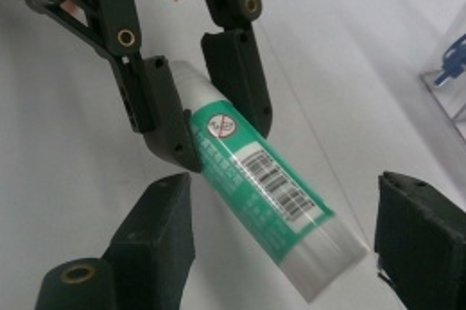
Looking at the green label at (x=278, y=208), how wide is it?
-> 2.3 cm
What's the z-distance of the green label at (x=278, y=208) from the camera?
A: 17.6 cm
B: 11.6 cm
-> B
